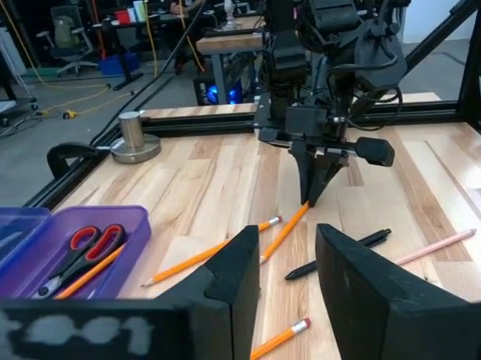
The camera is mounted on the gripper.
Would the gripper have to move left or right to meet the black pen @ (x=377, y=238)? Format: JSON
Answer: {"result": "right"}
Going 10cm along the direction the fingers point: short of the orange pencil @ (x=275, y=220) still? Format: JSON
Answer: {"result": true}
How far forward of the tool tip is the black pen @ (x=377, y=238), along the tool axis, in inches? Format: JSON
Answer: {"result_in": 9.6}
